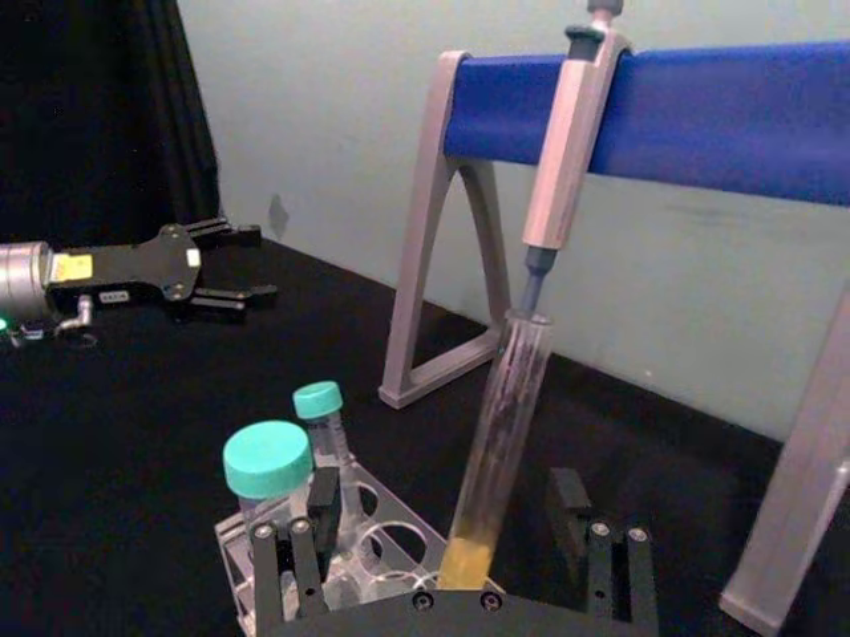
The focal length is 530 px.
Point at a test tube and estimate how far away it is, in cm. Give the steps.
Location: (518, 370)
Edges: (473, 447), (519, 460)
Apparent span = sqrt((519 - 473)**2 + (460 - 447)**2) = 48 px
Physical span ~ 1.7 cm
Distance from the camera = focal length * physical span / apparent span = 530 * 1.7 / 48 = 18.8 cm
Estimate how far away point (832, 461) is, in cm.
22.9
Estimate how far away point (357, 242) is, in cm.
71.7
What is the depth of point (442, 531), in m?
0.324
